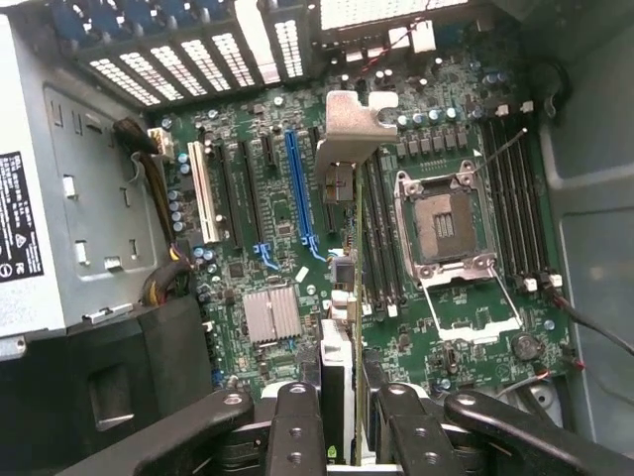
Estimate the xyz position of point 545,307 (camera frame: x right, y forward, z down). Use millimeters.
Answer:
(196, 330, 55)

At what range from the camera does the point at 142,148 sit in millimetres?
285

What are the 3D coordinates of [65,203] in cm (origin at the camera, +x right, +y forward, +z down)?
(-14.0, 21.7, -2.2)

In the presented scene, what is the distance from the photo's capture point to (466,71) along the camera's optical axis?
0.330m

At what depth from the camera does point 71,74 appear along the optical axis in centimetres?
24.2

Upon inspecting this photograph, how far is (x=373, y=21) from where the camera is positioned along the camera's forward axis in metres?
0.298

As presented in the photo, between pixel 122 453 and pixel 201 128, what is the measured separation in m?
0.297

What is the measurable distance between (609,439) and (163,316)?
0.355 m

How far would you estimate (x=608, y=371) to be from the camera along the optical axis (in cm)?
29.2

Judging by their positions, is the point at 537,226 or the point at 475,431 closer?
the point at 475,431

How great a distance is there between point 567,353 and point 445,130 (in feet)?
0.703

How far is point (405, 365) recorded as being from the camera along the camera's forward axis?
1.097 ft

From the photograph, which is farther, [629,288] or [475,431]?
[629,288]

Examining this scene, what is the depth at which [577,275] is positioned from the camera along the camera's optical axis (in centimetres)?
31.2

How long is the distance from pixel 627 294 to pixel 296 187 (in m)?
0.250

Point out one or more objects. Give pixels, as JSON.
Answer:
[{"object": "gpu", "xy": [340, 189]}]

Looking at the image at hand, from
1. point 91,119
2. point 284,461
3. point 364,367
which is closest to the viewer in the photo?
point 284,461

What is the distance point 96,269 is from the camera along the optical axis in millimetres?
235
